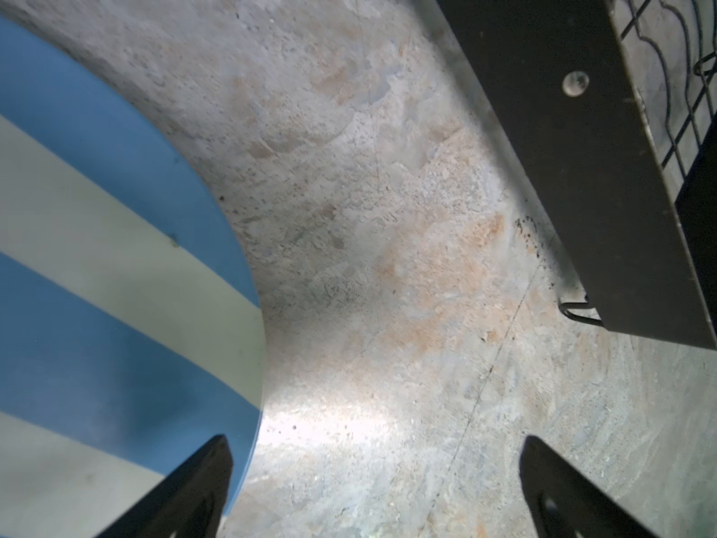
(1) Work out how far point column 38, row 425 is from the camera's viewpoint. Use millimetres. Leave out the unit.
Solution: 95
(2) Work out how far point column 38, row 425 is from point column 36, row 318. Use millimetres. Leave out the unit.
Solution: 30
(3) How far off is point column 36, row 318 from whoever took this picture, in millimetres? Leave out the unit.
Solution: 93
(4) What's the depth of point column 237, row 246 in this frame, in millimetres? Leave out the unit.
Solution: 114
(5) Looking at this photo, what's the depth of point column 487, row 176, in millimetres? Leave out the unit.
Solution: 170
